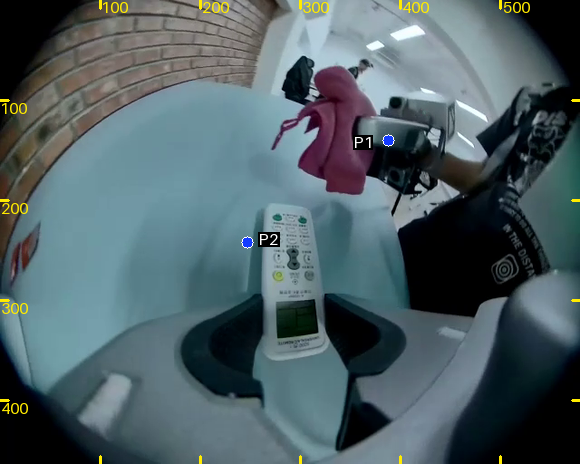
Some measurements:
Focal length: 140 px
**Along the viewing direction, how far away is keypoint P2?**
12.9 centimetres.

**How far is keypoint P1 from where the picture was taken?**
Estimated at 9.3 centimetres.

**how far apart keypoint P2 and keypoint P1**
Close to 16.1 centimetres.

